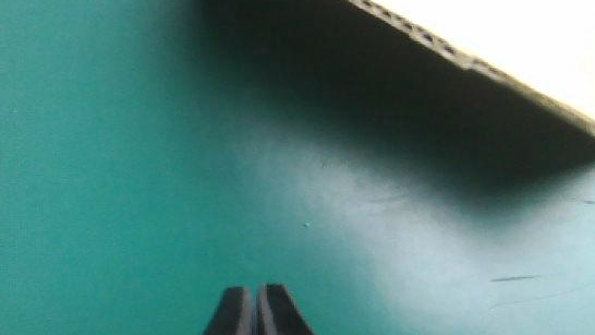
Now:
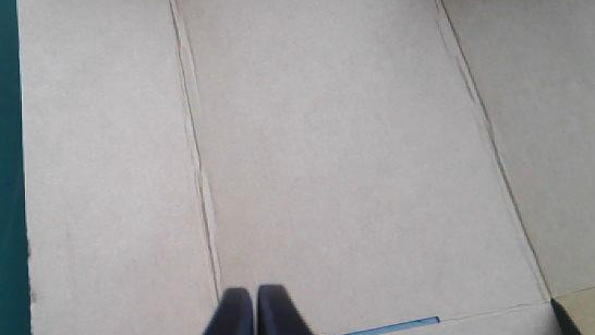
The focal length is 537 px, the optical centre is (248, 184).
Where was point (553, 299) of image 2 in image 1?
out of view
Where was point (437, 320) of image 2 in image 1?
out of view
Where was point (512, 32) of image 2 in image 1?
out of view
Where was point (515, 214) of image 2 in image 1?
out of view
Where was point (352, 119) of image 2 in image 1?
out of view
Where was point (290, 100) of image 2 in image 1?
out of view
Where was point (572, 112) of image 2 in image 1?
out of view
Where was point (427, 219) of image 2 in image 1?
out of view
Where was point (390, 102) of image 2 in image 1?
out of view
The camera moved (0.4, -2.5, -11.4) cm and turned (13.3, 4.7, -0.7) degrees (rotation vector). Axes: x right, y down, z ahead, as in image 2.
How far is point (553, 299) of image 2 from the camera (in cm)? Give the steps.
In image 1: out of view, so can't triangulate
Depth ≈ 28.2 cm
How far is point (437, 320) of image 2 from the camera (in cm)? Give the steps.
In image 1: out of view, so can't triangulate
Depth ≈ 28.4 cm
